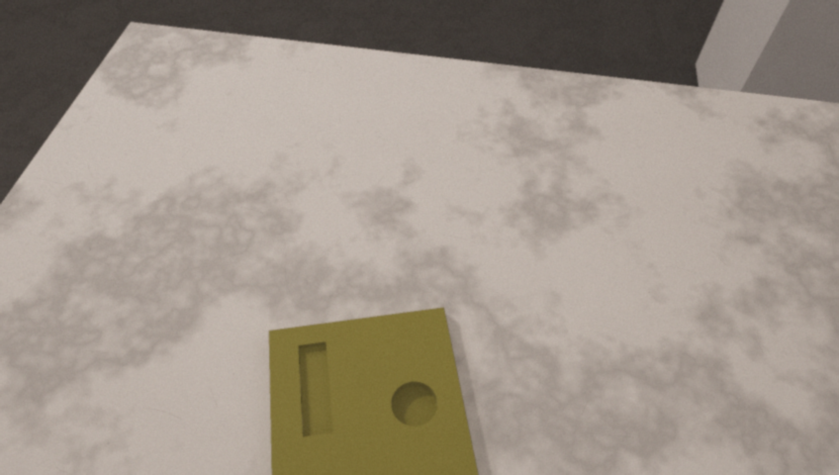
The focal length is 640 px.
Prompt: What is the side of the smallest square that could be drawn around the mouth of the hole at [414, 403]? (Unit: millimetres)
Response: about 28 mm

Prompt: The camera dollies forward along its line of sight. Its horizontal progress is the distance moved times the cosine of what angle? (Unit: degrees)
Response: about 54°

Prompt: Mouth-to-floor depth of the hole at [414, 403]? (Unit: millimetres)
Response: about 7 mm

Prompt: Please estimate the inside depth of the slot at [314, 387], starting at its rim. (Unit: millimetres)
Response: about 4 mm

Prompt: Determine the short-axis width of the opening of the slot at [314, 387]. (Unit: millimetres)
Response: about 18 mm

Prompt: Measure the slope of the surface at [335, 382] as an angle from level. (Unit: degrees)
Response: about 0°

